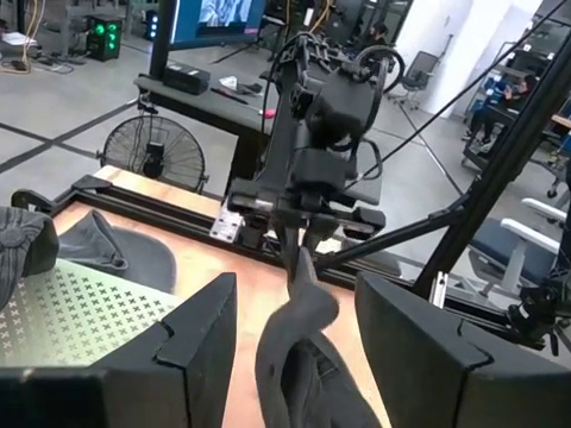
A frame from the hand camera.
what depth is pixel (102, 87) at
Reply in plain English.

Roughly 3.90 m.

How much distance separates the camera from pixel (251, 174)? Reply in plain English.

Pixel (251, 174) sits about 1.12 m away.

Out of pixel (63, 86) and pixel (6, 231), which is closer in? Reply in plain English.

Pixel (6, 231), by the look of it.

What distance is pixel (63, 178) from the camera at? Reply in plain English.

I'd say 2.33 m.

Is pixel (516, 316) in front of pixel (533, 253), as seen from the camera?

yes

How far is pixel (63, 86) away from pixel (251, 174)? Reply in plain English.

The distance is about 3.41 m.

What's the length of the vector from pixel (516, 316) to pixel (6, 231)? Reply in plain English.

They're about 0.91 m apart.

